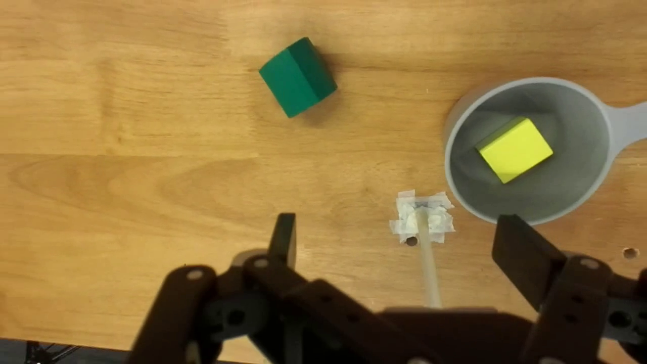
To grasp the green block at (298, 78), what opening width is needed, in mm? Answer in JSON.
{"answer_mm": 39}
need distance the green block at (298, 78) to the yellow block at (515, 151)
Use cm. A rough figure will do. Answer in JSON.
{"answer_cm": 14}
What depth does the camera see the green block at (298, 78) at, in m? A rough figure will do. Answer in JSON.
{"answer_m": 0.23}
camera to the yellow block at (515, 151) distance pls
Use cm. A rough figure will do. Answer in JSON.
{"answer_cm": 22}
